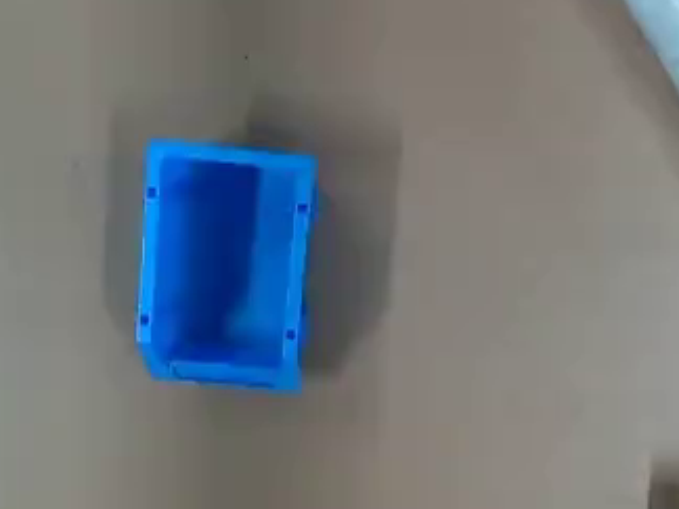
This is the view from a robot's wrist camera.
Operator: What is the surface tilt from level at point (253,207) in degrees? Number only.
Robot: 1
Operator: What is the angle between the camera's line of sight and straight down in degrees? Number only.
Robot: 8
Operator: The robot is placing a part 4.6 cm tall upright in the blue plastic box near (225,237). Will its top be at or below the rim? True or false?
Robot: true
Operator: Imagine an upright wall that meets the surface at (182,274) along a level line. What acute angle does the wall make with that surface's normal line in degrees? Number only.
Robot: 80
